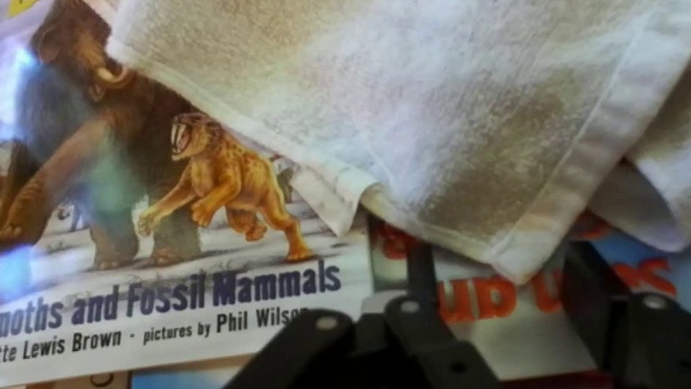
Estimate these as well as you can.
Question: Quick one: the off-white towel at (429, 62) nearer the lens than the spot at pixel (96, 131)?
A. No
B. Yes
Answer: B

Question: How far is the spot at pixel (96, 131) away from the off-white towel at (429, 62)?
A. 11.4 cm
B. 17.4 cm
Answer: A

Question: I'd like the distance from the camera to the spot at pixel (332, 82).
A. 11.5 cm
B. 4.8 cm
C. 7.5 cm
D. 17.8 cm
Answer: D

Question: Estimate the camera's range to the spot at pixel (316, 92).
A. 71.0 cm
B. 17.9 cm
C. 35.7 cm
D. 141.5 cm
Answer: B

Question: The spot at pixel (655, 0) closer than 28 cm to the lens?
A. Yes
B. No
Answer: A

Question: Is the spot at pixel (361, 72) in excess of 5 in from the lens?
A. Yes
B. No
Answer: A

